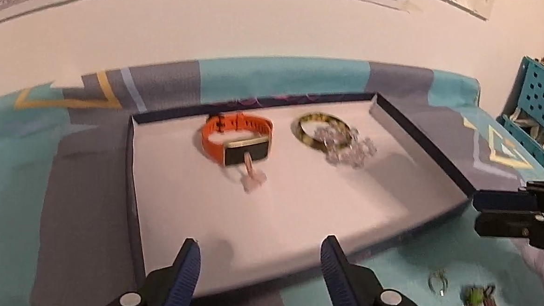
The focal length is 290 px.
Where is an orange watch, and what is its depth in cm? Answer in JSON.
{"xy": [229, 153], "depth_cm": 24.1}
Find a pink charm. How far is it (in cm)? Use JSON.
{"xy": [255, 178], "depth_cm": 24.0}
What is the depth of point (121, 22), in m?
0.26
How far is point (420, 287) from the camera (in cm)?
18.1
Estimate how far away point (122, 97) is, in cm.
30.2
